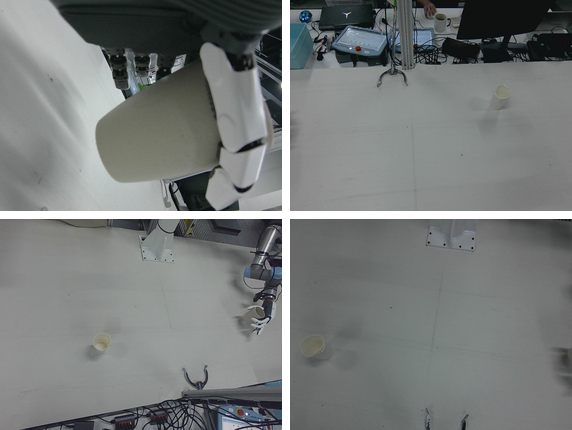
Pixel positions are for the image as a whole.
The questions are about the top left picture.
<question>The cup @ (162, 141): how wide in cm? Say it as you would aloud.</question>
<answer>Seven centimetres</answer>
